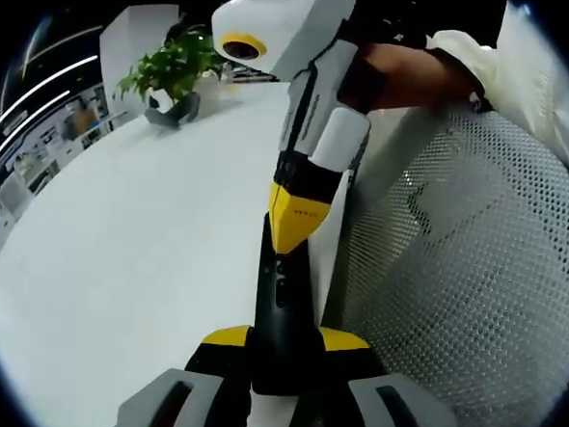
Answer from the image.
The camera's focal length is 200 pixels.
Work out whether the surface at (247,137) or the surface at (288,324) is the more distant one. Reply in plain English.
The surface at (247,137) is the more distant one.
which one closer to camera, the surface at (260,131) or the white tabletop seen at (132,257)? Reply in plain English.
The white tabletop seen at (132,257) is closer.
Is it the case that the surface at (429,284) lies farther from the camera than the surface at (160,249)? True or false?
false
Along the viewing direction, how far away is the surface at (200,73)? Reply in plain English.
I'd estimate 19 inches.
What's the distance to the surface at (415,190) from the camera position? Reply in plain English.
6 inches.
What distance separates the white tabletop seen at (132,257) from the surface at (288,324)? Reply in plain English.
Close to 7 inches.
